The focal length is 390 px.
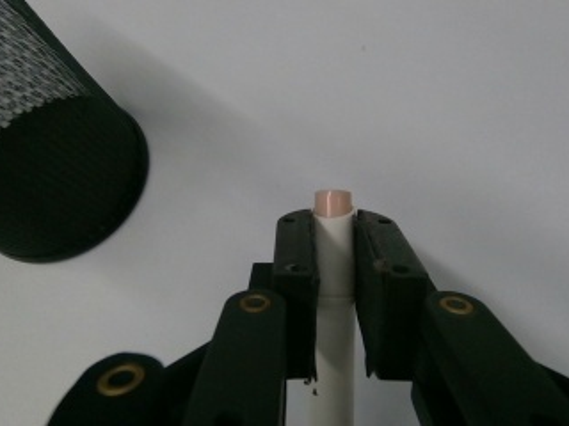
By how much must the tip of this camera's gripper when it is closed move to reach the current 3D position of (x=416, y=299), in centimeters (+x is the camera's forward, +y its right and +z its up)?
(-3.9, 1.4, -1.0)

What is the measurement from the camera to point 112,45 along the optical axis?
208 millimetres

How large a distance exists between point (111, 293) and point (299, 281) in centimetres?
11.5

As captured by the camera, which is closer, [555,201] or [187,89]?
[555,201]

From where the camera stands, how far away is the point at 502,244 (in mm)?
148

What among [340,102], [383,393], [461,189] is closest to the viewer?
[383,393]

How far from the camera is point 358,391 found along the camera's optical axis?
137 mm

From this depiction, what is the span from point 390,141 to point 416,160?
0.015m

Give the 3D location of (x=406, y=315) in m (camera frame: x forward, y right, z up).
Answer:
(0.074, 0.024, -0.020)

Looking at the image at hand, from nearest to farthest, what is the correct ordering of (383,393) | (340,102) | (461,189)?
1. (383,393)
2. (461,189)
3. (340,102)

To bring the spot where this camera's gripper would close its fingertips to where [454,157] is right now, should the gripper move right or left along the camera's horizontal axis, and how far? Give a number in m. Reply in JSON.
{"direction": "right", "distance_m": 0.061}

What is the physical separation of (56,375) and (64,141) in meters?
0.091

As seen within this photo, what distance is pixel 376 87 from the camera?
179 mm

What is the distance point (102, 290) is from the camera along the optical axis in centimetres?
16.2

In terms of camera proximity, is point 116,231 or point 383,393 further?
point 116,231

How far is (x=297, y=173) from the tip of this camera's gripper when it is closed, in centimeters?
6.2

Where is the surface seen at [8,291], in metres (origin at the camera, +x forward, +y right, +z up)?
(0.166, -0.118, -0.034)

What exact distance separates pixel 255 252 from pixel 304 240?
7.3 cm

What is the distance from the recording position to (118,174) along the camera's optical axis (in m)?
0.161

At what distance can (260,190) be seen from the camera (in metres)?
0.168

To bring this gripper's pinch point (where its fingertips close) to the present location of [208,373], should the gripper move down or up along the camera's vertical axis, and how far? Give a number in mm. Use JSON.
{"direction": "down", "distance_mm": 16}

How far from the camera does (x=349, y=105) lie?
17.7 centimetres

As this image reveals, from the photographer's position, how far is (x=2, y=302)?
165 mm

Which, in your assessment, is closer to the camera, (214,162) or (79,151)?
(79,151)

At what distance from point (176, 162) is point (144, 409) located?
5.45 inches

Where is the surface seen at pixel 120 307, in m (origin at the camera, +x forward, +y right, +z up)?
(0.158, -0.067, -0.039)

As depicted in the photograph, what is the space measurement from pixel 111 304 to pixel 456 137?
0.161 metres
